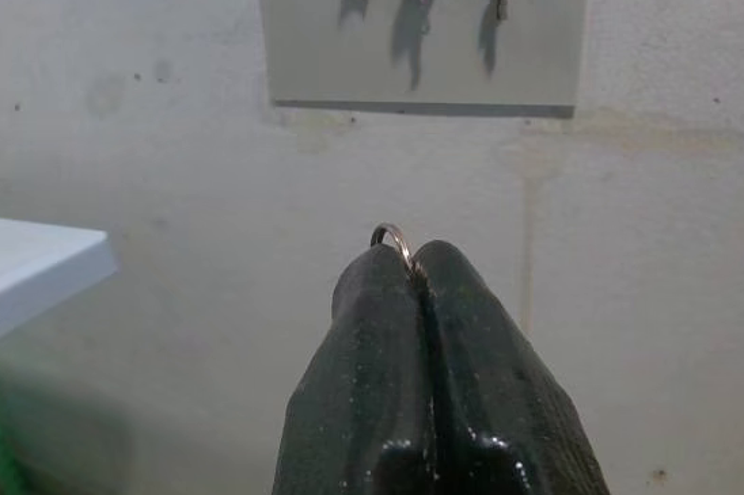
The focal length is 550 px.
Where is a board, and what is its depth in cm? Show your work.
Location: (424, 52)
Edges: (261, 17), (584, 17)
Span in pixels = 584 - 261 = 323 px
Physical span: about 30.0 cm
Distance from the camera = focal length * physical span / span in pixels = 550 * 30.0 / 323 = 51.1 cm
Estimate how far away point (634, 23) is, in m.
0.41
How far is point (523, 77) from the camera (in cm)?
46.0
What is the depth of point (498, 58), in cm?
46.1
